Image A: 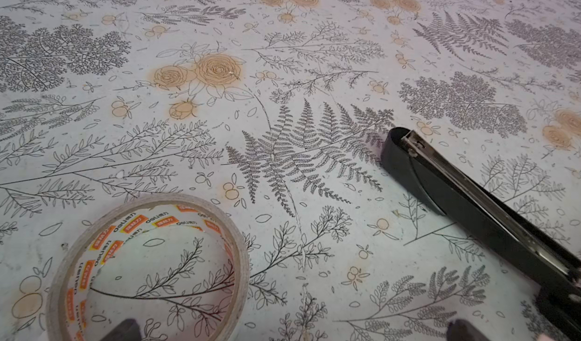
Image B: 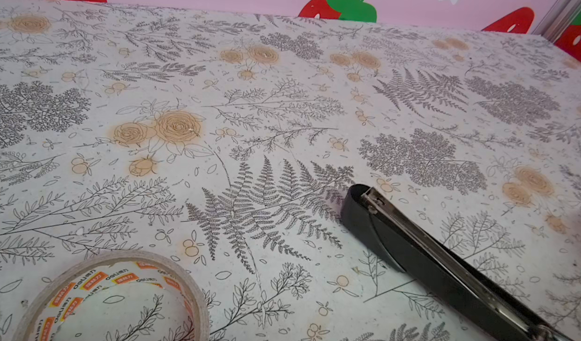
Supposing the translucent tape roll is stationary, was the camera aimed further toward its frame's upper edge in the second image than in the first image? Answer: yes
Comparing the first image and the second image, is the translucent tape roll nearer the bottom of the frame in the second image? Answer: yes
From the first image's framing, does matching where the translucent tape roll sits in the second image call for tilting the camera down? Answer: no
